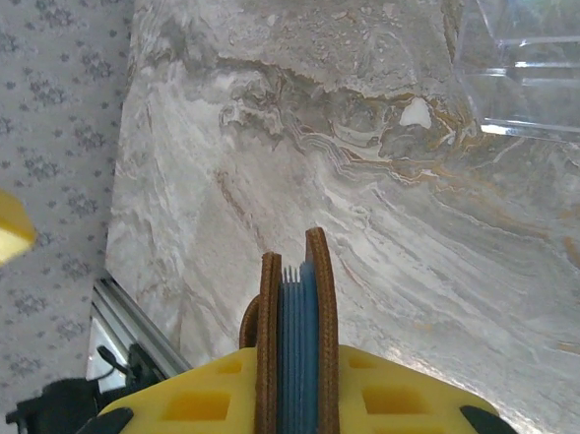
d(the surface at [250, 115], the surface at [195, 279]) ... 190 mm.
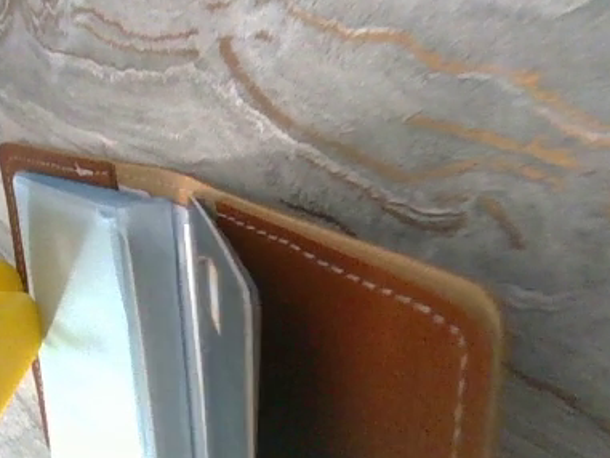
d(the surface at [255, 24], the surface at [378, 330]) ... 53 mm.
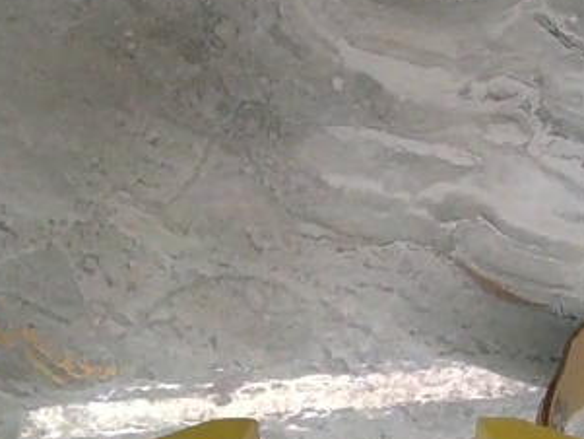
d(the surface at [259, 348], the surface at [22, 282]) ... 49 mm.
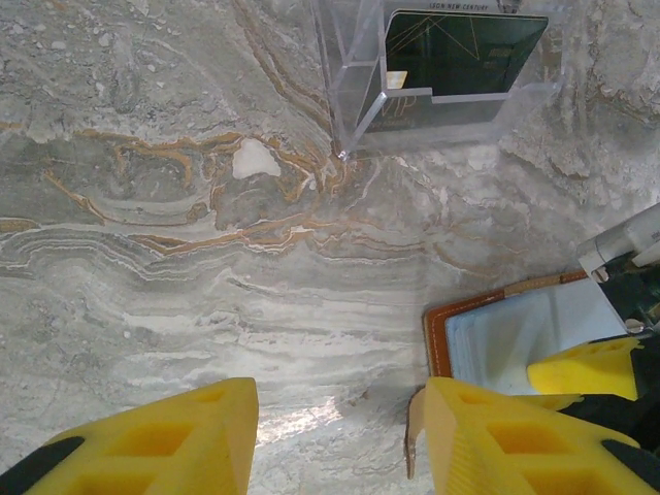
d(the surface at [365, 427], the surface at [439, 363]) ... 52 mm.
